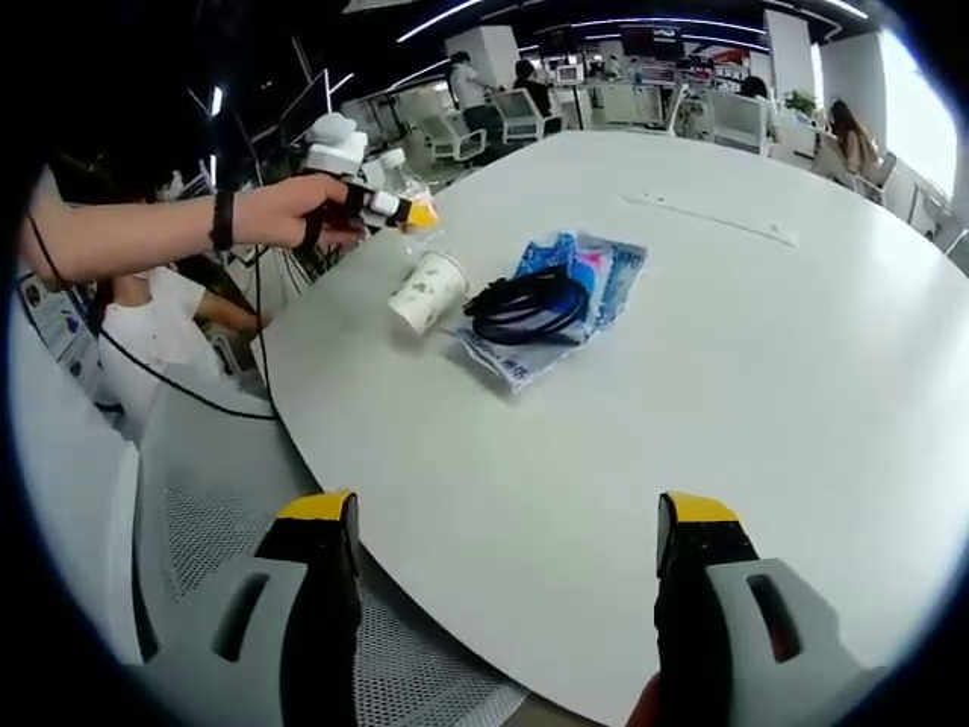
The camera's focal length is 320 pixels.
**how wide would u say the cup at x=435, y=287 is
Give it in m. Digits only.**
0.053

